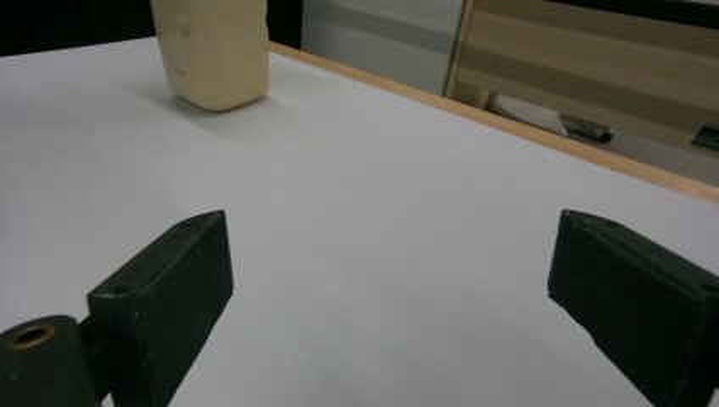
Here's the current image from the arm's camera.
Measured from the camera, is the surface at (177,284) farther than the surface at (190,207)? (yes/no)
No
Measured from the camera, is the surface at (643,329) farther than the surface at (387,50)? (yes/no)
No
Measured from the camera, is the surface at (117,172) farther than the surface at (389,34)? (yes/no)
No
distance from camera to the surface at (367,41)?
61.7 in
